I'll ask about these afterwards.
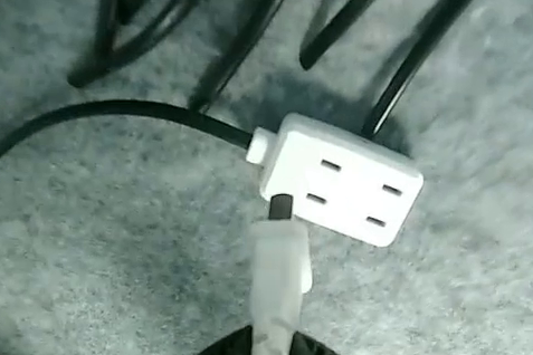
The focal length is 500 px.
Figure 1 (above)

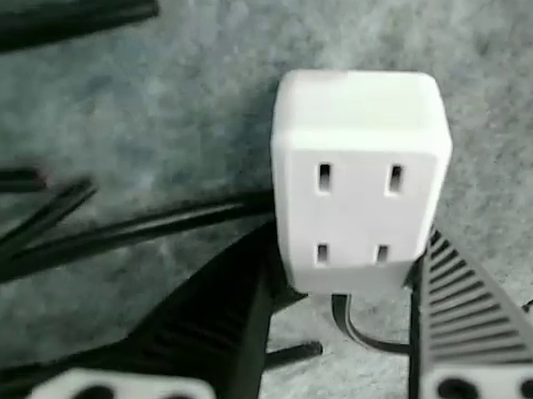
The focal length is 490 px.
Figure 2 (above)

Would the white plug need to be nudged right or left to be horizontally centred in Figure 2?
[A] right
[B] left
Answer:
[B]
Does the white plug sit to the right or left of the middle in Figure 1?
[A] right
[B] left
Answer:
[A]
